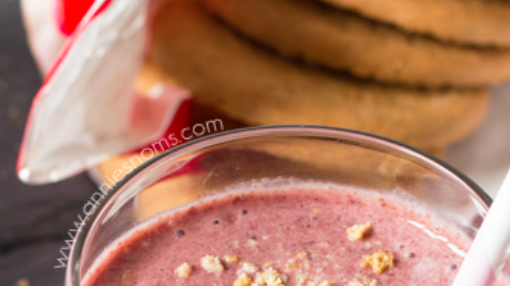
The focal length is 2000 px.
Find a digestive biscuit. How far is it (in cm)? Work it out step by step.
Position in the image: (299, 86)
Endpoints: (155, 43), (467, 132)
Size in pixels = sqrt((467 - 155)^2 + (132 - 43)^2) = 324 px
Real size ≈ 7.2 cm
Depth = focal length * real size / size in pixels = 2000 * 7.2 / 324 = 44.4 cm
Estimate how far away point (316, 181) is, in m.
0.326
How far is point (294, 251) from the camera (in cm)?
31.7
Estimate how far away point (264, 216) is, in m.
0.322
